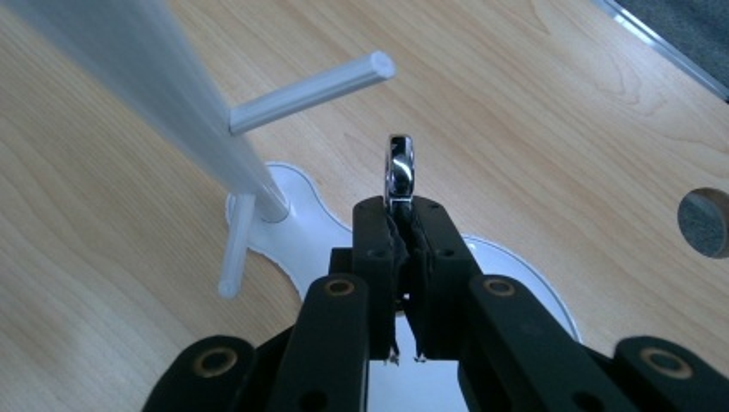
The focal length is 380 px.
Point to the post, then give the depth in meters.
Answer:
[181, 112], 0.089 meters

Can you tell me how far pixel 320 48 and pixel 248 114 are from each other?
0.608 ft

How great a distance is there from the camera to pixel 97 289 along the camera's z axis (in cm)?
23.1

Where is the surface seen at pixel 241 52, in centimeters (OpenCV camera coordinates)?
(-8.7, -11.0, 26.6)

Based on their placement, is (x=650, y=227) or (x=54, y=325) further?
(x=650, y=227)

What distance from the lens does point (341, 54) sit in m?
0.269

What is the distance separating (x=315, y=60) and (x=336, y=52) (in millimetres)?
16

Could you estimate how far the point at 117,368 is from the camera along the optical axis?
8.75 inches

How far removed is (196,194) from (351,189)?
10.2 cm

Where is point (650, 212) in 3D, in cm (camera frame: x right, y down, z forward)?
(19.7, 0.4, 25.5)

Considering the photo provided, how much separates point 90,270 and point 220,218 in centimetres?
8.6

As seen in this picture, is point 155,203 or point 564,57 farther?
point 564,57

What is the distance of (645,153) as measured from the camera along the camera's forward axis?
263mm

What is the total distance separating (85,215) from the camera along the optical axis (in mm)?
239

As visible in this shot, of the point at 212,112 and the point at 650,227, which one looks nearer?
the point at 212,112

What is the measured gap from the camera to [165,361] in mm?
224

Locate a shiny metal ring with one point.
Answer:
(399, 169)

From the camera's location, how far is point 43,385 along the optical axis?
0.719 ft

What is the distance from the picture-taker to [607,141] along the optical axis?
26.3 centimetres
